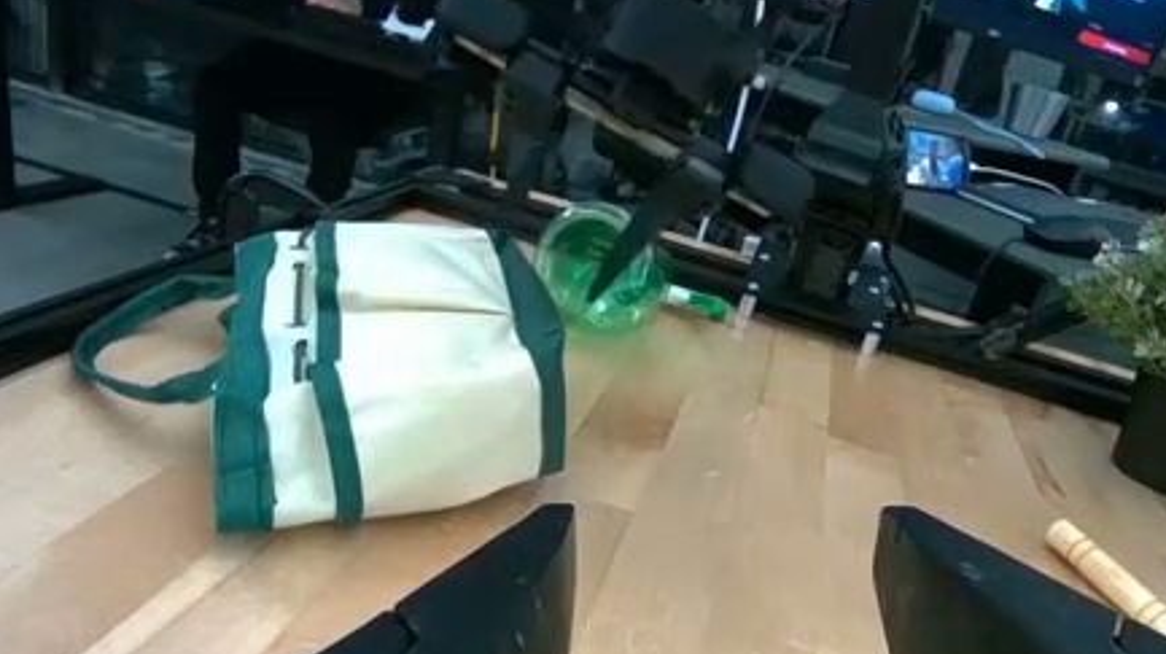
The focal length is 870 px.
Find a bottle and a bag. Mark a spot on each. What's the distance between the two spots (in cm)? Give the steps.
Bottle: at (585, 232), depth ≈ 57.5 cm
Bag: at (386, 378), depth ≈ 35.3 cm
Difference in the image plane ≈ 11.9 cm
Depth difference = 57.5 − 35.3 = 22.2 cm
Straight-line distance = √(difference in the image plane² + depth difference²) = √(11.9² + 22.2²) = 25.2 cm
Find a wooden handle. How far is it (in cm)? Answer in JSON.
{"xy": [1124, 582], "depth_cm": 46.2}
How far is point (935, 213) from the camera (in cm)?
108.1
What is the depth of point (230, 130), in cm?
259.7
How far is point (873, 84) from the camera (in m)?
0.666
